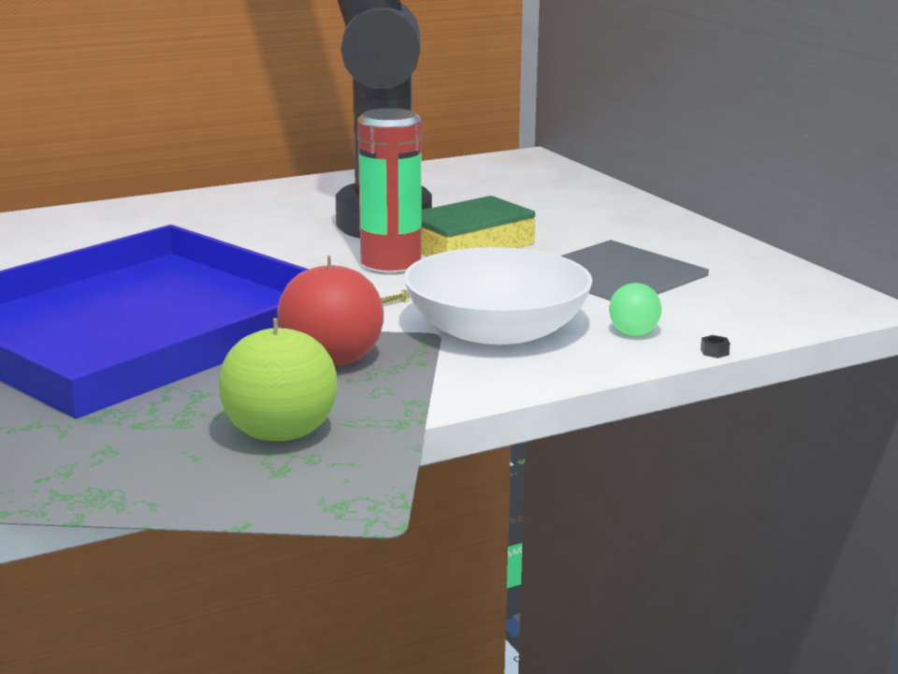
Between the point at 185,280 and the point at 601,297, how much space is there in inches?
13.65

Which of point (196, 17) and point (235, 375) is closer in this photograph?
point (235, 375)

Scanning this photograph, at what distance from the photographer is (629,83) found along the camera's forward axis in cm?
136.1

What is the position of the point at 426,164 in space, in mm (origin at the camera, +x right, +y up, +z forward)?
(-26, 193, 1466)

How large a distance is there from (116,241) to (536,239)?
0.379 m

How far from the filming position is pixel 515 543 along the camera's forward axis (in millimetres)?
2431

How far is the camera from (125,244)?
3.672ft

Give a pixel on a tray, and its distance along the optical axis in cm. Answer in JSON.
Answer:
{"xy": [131, 315], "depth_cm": 101.9}

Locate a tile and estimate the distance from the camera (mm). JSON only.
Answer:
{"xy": [632, 268], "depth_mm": 1123}

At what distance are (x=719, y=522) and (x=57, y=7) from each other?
0.854 metres

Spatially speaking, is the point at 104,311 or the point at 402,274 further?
the point at 402,274

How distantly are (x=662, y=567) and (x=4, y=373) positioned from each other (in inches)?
31.98

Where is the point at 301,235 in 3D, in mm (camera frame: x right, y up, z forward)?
(-138, 95, 1223)

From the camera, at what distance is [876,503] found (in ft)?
3.725

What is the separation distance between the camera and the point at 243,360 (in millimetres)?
797

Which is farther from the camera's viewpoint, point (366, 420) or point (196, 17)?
point (196, 17)

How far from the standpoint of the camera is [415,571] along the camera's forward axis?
5.857ft

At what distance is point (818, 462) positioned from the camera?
3.923 feet

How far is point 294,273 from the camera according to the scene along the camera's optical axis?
105.4 centimetres
